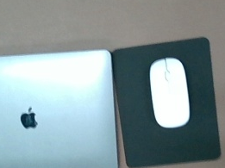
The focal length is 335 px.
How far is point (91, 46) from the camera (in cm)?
56.3
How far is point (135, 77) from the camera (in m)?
0.563
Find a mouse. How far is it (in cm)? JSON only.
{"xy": [171, 92], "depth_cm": 55.1}
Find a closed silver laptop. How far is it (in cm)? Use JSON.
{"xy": [30, 114], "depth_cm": 57.6}
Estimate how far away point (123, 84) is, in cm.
56.5
